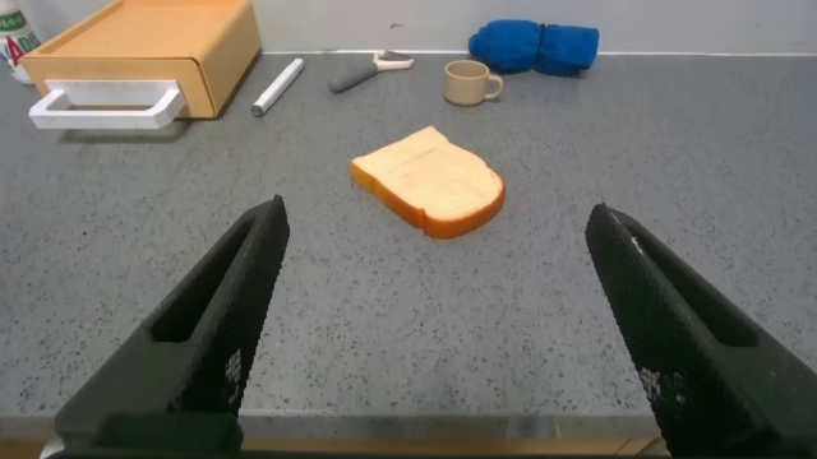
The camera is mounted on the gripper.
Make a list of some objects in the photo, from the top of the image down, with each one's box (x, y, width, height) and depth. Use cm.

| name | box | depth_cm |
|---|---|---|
| wooden box | [22, 0, 238, 119] | 46.9 |
| blue rolled cloth | [468, 20, 132, 56] | 56.5 |
| white marker | [251, 59, 53, 58] | 55.1 |
| beige cup | [444, 60, 59, 46] | 49.8 |
| bread slice | [351, 126, 153, 112] | 37.6 |

